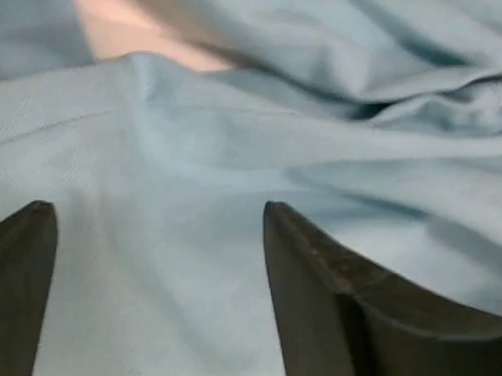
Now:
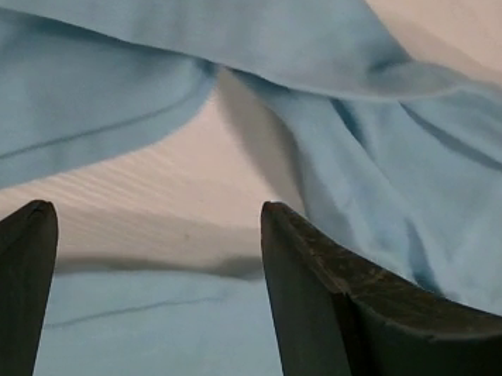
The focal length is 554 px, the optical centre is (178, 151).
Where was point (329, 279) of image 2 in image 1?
on the gripper
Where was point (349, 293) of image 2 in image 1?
on the gripper
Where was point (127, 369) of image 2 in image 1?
out of view
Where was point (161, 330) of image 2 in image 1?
out of view
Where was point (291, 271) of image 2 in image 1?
on the gripper
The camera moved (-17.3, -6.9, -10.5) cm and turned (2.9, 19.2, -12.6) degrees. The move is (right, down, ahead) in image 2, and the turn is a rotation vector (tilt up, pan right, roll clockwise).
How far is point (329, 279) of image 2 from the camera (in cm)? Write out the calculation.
Match in image 1: it moves with the camera, so can't triangulate
Estimated depth ≈ 8.9 cm
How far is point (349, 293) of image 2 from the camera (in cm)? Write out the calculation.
Match in image 1: it moves with the camera, so can't triangulate
Estimated depth ≈ 8.3 cm
